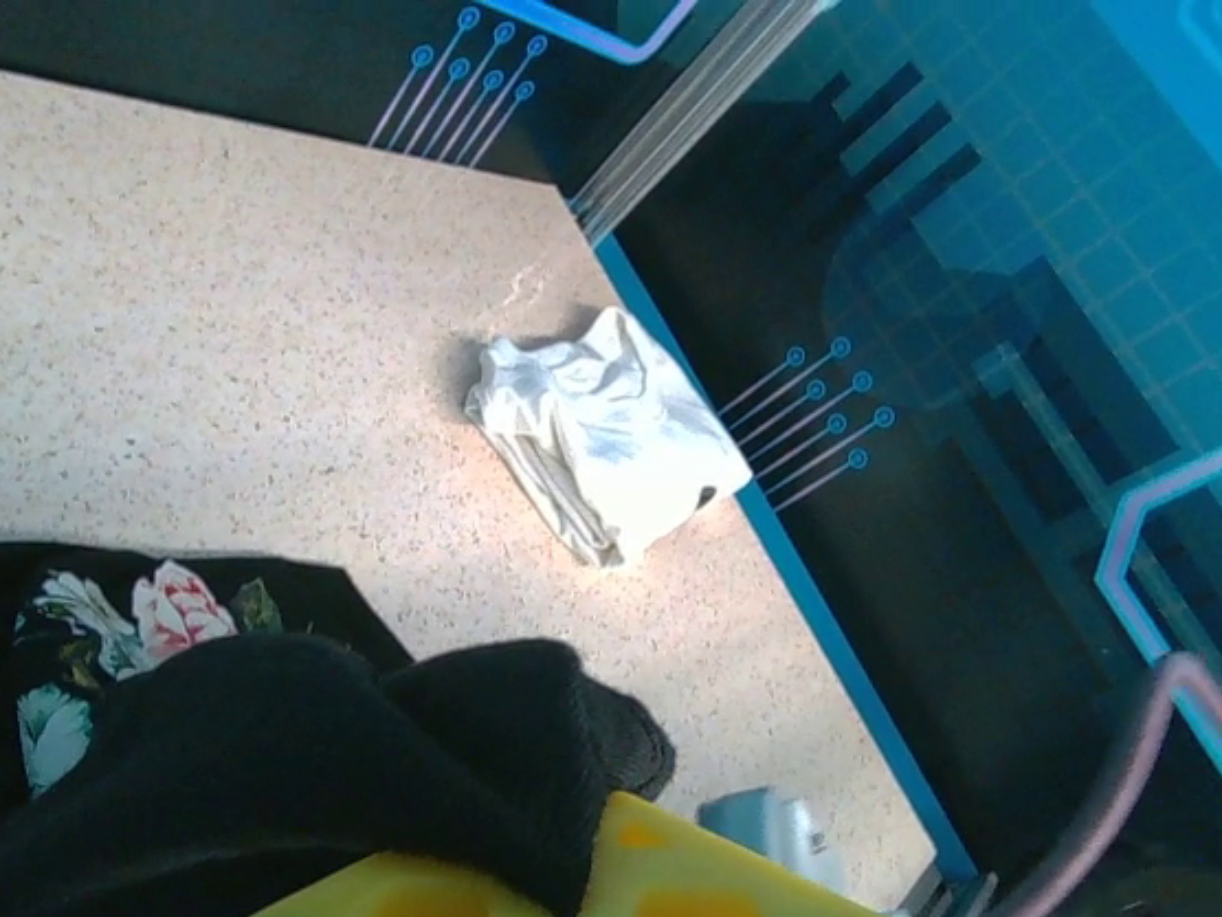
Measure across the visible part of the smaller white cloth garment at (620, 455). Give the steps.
True size ≈ 16.7 cm
Edges: (542, 348), (674, 529)
Size in the image = sqrt((674 - 542)^2 + (529 - 348)^2) = 224 px
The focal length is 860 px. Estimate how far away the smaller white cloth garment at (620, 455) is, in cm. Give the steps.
Depth = focal length * true size / size in the image = 860 * 16.7 / 224 = 64.1 cm
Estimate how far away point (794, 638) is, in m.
0.717
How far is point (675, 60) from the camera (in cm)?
75.9
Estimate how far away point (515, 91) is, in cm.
70.3
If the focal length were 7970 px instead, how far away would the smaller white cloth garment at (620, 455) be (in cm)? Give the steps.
Depth = focal length * true size / size in the image = 7970 * 16.7 / 224 = 594.2 cm
